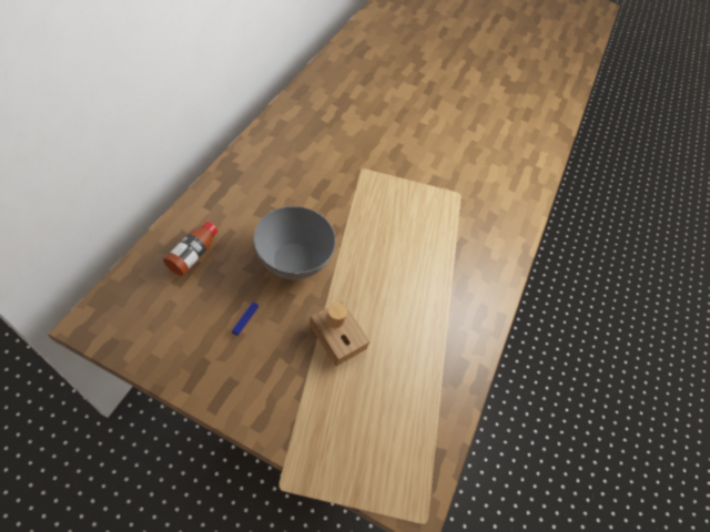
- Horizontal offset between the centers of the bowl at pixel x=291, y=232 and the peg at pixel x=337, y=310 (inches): 6.5
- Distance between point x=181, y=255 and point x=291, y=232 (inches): 8.5
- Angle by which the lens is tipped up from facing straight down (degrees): 33
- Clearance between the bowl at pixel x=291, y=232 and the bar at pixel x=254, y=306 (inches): 2.5
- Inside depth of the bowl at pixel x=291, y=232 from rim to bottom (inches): 3.0
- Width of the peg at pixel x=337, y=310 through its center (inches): 1.3
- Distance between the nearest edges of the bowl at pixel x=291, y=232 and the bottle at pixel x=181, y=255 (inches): 3.5
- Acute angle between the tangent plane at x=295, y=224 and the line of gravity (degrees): 28
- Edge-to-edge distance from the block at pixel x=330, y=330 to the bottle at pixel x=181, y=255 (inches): 9.6
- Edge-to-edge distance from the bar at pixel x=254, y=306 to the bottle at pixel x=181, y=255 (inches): 5.3
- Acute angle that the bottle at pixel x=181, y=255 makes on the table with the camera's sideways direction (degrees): 61
